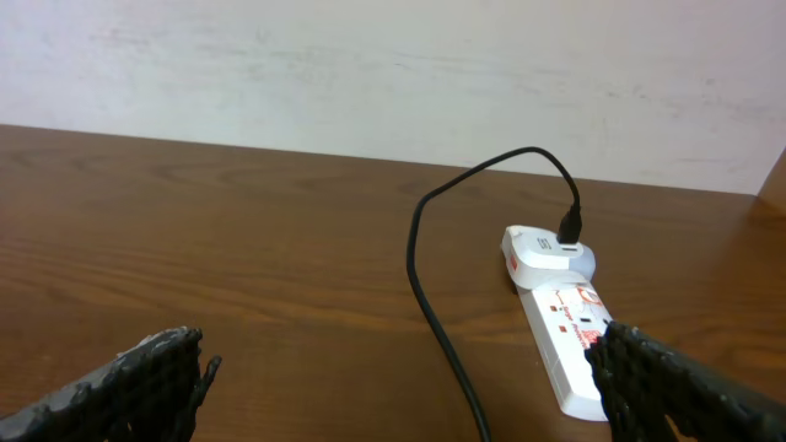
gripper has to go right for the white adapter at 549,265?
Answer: Yes.
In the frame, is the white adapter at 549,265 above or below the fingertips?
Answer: Above.
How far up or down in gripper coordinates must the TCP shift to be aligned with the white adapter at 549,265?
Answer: 0.101 m down.
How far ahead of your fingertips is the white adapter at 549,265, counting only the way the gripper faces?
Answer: Approximately 0.213 m.
